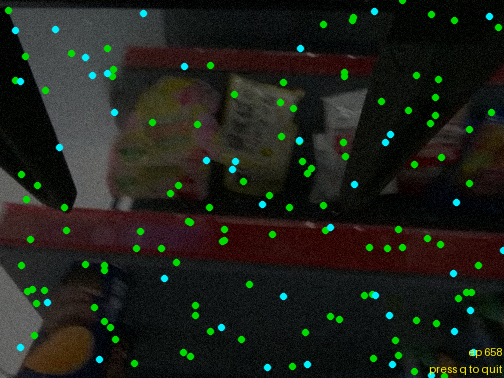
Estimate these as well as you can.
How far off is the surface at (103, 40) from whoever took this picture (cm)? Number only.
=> 118.8
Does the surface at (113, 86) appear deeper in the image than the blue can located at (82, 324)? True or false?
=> true
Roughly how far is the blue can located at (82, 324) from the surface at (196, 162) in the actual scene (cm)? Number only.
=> 31.9
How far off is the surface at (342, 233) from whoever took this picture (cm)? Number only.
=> 33.0
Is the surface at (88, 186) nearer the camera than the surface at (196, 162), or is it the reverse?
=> surface at (196, 162)
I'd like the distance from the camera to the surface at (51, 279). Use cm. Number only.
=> 34.8
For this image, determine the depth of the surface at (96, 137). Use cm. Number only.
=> 144.4
